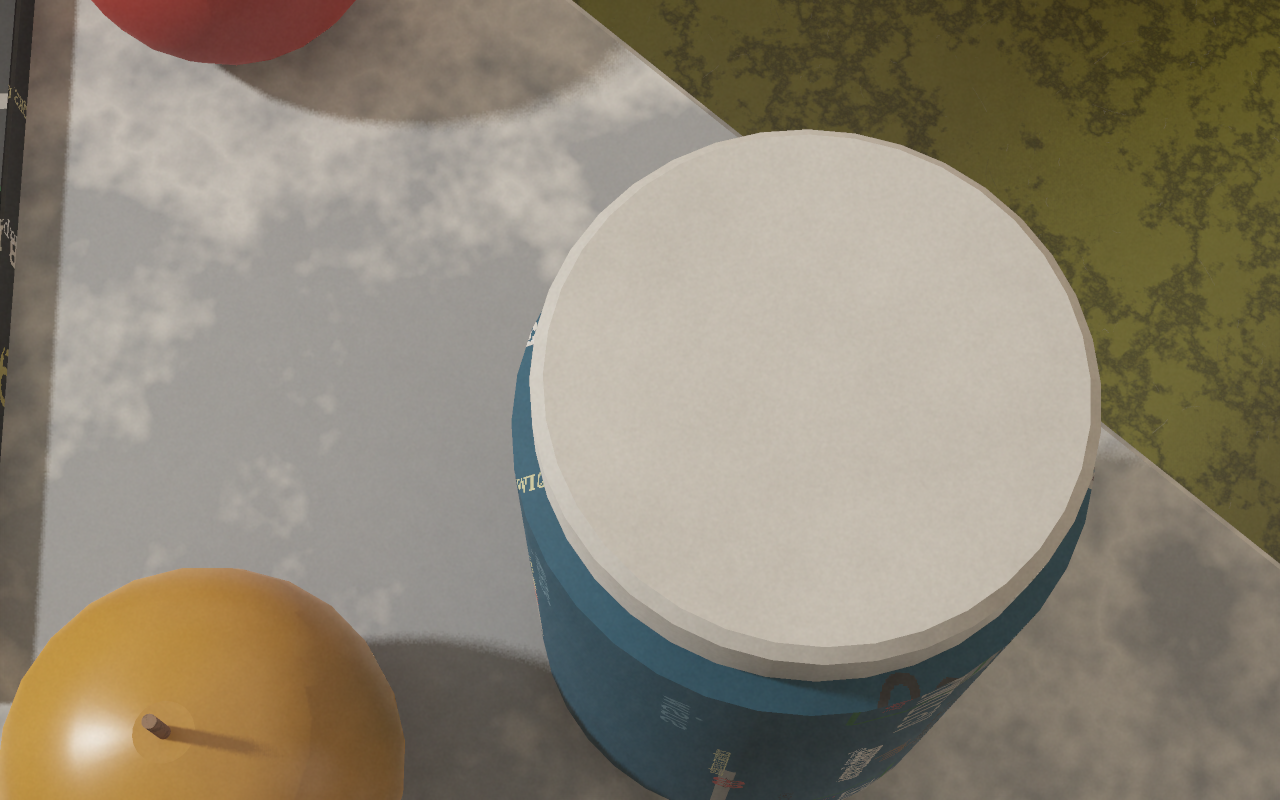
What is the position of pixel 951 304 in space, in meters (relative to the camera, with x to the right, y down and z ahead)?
(0.045, -0.014, 0.258)

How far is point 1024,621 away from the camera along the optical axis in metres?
0.262

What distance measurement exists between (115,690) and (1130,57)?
126.7 centimetres

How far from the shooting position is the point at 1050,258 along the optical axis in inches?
10.32

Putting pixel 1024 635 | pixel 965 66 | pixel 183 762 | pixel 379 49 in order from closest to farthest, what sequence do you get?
pixel 183 762
pixel 1024 635
pixel 379 49
pixel 965 66

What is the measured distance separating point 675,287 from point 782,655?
2.19 inches

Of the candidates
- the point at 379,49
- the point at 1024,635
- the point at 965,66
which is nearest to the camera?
the point at 1024,635

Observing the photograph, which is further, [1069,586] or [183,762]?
[1069,586]

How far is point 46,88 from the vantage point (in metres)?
0.427

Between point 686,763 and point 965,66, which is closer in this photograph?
point 686,763

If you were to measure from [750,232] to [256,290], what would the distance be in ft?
0.593

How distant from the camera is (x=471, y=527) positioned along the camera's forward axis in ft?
1.280

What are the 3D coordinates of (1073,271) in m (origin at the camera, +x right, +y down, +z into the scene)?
(0.332, -0.098, 1.367)

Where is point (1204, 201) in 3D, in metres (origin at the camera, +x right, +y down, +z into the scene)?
(0.439, -0.155, 1.389)

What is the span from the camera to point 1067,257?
1.371 m

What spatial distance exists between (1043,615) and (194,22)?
0.224 meters

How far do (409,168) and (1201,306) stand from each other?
1054 mm

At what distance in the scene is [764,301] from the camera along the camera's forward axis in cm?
25.8

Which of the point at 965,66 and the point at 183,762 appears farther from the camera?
the point at 965,66

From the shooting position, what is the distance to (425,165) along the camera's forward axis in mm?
421

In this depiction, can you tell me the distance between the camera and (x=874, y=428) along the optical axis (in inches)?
9.90

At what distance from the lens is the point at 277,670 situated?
315 mm

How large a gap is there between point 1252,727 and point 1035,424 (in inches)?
6.27
